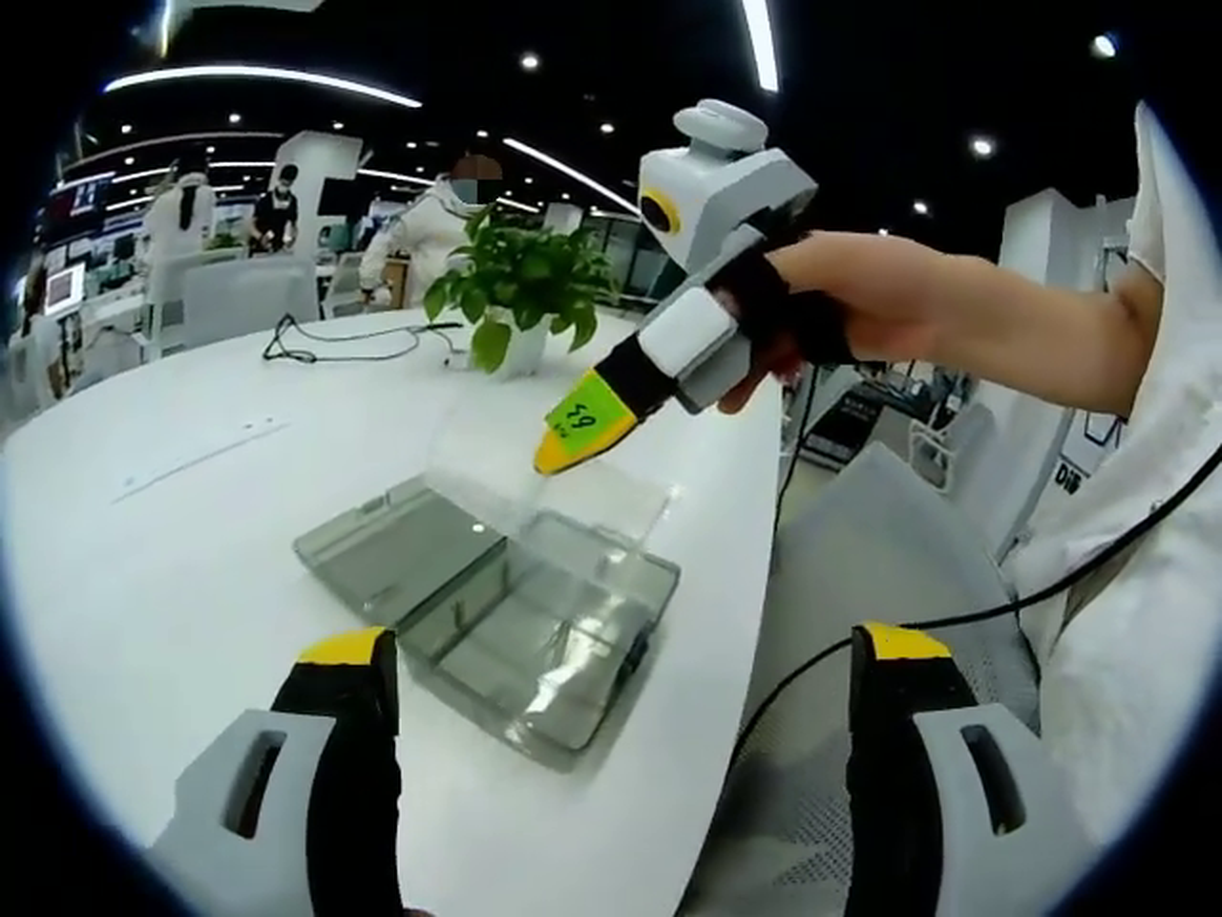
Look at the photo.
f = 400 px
[request] What does the green tag measure across?
[reply] 2.0 cm.
[request] How much length does the green tag have?
(A) 2.8 cm (B) 1.3 cm (C) 6.1 cm (D) 0.6 cm
[reply] A
[request] Along the viewing direction, how far away is the potted plant at <524, 285>?
(A) 61.2 cm (B) 117.4 cm (C) 31.9 cm
[reply] A
